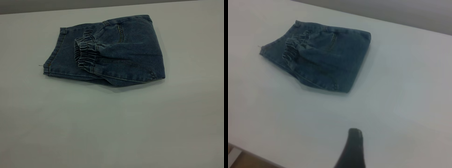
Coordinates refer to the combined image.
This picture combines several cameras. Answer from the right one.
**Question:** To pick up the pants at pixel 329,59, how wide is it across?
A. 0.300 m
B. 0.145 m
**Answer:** A

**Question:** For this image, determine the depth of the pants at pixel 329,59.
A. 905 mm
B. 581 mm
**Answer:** B

